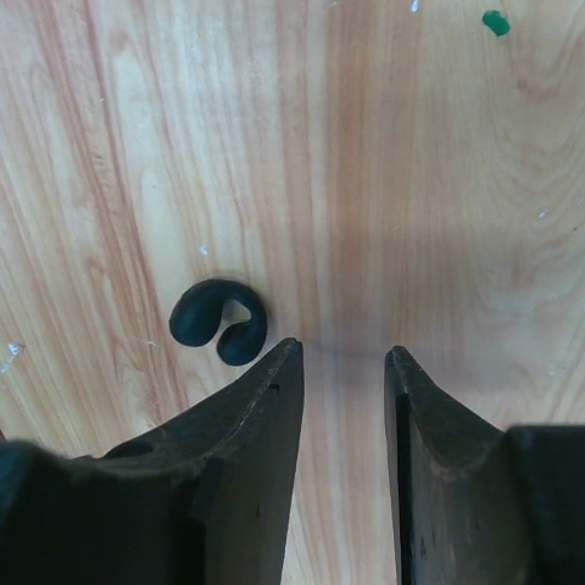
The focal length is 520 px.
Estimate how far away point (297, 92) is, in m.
0.116
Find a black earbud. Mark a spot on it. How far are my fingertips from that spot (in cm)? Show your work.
Where the fingertips would meet: at (341, 353), depth ≈ 14.9 cm
Black earbud: at (198, 311), depth ≈ 14.1 cm
Ahead = object depth − fingertip depth = 14.1 − 14.9 = -0.8 cm
Right of the fingertips ≈ -3.9 cm
Down from the fingertips ≈ -1.2 cm
Total distance = √(ahead² + right² + down²) = √((-0.8)² + (-3.9)² + (-1.2)²) = 4.2 cm
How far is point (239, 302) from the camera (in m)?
0.148
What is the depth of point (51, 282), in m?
0.149
